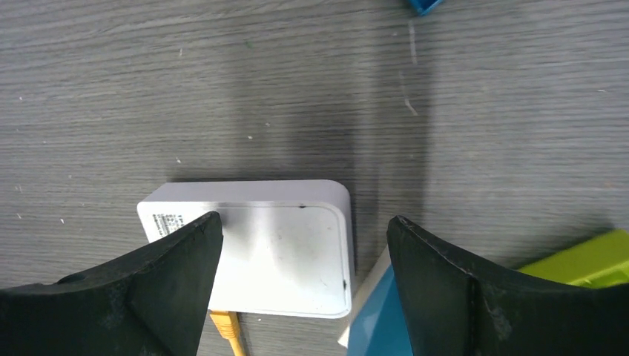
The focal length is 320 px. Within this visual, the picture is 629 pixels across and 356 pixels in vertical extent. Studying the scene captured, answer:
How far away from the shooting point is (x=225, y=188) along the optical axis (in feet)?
0.53

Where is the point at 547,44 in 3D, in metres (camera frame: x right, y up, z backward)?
(0.091, 0.053, -0.122)

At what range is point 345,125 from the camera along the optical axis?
0.488ft

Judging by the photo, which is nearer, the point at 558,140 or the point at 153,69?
the point at 558,140

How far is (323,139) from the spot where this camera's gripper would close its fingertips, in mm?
40

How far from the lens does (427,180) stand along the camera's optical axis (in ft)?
0.49

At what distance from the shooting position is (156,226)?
6.24 inches

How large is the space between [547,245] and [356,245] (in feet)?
0.30

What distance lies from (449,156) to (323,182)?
59 mm

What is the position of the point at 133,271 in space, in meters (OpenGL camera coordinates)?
(-0.044, -0.022, -0.080)

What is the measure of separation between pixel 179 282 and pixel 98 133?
124 mm

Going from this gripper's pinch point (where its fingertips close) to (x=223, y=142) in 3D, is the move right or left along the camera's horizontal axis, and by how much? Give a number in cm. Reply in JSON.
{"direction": "left", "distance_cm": 4.2}

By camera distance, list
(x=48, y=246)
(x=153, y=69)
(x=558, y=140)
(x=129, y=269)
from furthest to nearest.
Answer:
(x=48, y=246) > (x=153, y=69) > (x=558, y=140) > (x=129, y=269)

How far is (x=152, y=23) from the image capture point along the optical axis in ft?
0.49

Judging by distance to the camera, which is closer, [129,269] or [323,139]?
[129,269]

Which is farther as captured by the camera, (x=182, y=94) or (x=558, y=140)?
(x=182, y=94)

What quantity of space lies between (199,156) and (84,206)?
9.3 centimetres

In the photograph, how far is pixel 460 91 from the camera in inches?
5.28

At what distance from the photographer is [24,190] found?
204mm

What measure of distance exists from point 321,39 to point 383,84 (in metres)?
0.03

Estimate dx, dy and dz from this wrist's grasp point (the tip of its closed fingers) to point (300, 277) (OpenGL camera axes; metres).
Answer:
(-0.002, -0.028, -0.005)

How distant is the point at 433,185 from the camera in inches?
5.96

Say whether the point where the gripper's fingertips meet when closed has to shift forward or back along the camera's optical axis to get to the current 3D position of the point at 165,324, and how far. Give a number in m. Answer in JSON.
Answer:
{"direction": "back", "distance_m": 0.060}

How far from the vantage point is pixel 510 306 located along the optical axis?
0.06 meters

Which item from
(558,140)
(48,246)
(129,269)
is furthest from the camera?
(48,246)

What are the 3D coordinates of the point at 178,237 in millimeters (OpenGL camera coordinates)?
(-45, -19, -108)
